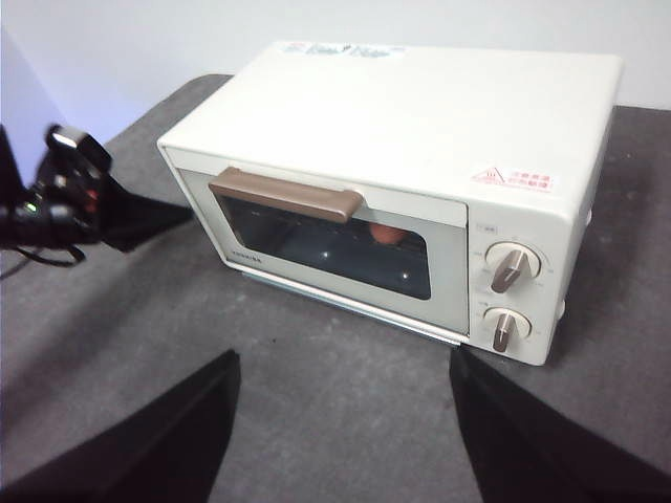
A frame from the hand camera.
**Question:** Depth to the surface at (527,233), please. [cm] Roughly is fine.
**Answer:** 31 cm.

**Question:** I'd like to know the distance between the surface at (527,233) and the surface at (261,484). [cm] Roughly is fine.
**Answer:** 30 cm.

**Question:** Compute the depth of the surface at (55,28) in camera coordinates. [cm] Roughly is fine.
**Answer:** 112 cm.

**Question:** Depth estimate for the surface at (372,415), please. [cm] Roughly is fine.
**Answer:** 43 cm.

